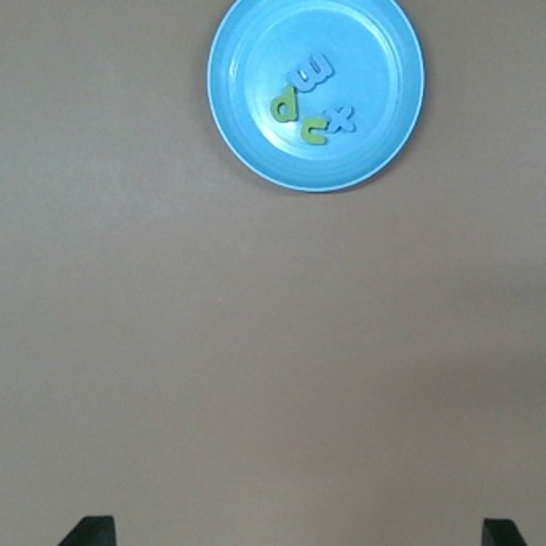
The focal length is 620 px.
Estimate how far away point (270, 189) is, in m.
0.608
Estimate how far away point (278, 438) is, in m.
0.650
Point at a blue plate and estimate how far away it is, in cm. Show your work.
Pixel: (316, 66)
Edge pixels: (208, 78), (423, 78)
Apparent size = 423 − 208 = 215 px
Physical size ≈ 19.9 cm
Distance = focal length × physical size / apparent size = 620 × 19.9 / 215 = 57.4 cm
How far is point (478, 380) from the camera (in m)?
0.638
